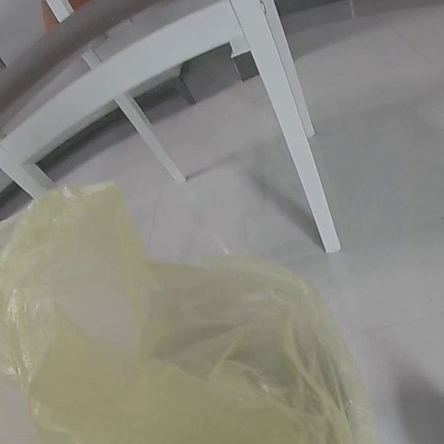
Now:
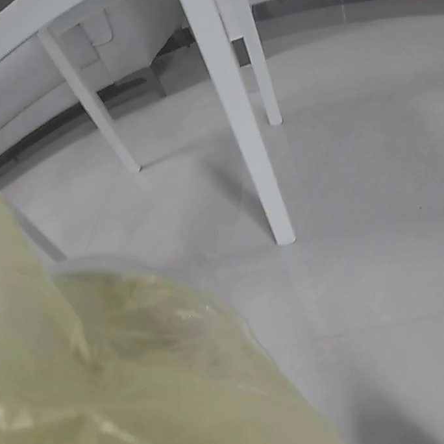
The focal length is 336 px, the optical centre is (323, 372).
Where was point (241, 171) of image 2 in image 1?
[283, 183]
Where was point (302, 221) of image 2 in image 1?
[344, 232]
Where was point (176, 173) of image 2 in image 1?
[221, 184]
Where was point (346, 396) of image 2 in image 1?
[390, 375]
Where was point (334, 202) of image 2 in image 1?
[369, 214]
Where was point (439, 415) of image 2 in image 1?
out of view
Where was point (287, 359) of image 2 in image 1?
[342, 348]
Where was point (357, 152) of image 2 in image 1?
[385, 166]
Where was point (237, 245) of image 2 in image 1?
[290, 253]
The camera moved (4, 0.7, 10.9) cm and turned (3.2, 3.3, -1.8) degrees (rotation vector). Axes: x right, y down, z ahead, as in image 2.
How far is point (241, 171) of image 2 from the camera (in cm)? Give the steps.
In image 1: (283, 183)
Lens distortion: too large to triangulate
Depth ≈ 54.2 cm
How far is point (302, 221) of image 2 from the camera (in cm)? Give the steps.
In image 1: (344, 232)
Lens distortion: too large to triangulate
Depth ≈ 45.4 cm
